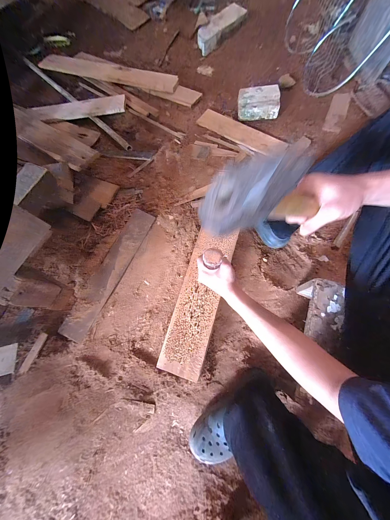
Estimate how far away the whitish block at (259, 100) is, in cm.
81.4
